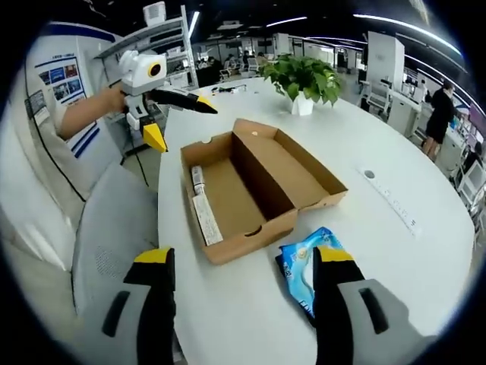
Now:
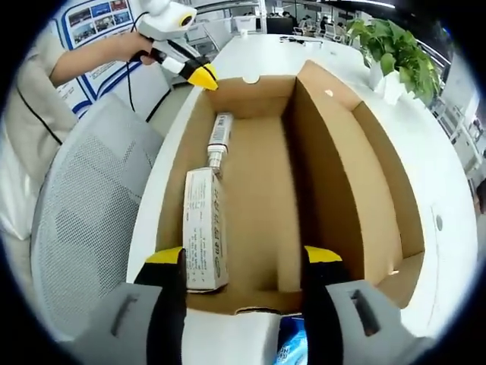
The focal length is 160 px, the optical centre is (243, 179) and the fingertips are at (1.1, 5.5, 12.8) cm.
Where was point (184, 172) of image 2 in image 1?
[190, 199]
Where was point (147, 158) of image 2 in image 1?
[150, 207]
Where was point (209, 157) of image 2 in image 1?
[197, 192]
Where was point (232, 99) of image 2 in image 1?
[200, 156]
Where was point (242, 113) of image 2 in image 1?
[206, 163]
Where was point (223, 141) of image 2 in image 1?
[201, 181]
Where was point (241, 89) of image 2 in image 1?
[203, 148]
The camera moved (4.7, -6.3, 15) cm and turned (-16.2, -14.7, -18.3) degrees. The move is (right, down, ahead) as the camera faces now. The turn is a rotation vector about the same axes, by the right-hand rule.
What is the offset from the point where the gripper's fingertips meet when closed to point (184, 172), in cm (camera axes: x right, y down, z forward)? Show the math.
Same point in image 1: (190, 199)
Lens distortion: small
Without the rotation = (190, 199) rotated by (16.2, 14.7, 18.3) degrees = (236, 143)
Parallax in x = 236 - 184 = 52 px
Pixels from centre = 236 - 243 = -7 px
Depth = (focal length · move right - pixels from centre · move ahead) / parallax = (160 · 4.7 - (-7) · 15) / 52 = (752 - (-105)) / 52 = 857 / 52 = 16.5 cm
Right of the camera ≈ -6.3 cm
Down from the camera ≈ -0.8 cm
Offset = (right, down, depth) - fingertips = (-6.3, -0.8, 16.5) - (1.1, 5.5, 12.8) = (-7.4, -6.3, 3.7) cm
Would closing now pinch that exact spot? no
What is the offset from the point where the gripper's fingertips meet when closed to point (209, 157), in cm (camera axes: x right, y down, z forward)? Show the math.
Same point in image 1: (197, 192)
Lens distortion: small
Without the rotation = (197, 192) rotated by (16.2, 14.7, 18.3) degrees = (244, 139)
Parallax in x = 244 - 209 = 35 px
Pixels from centre = 244 - 243 = 1 px
Depth = (focal length · move right - pixels from centre · move ahead) / parallax = (160 · 4.7 - 1 · 15) / 35 = (752 - 15) / 35 = 737 / 35 = 21.1 cm
Right of the camera = (x - centre x) · depth / focal length = (209 - 243) · 21.1 / 160 = -4.5 cm
Down from the camera = (y - centre y) · depth / focal length = (157 - 179) · 21.1 / 160 = -2.9 cm
Offset = (right, down, depth) - fingertips = (-4.5, -2.9, 21.1) - (1.1, 5.5, 12.8) = (-5.6, -8.4, 8.3) cm
Would closing now pinch that exact spot? no
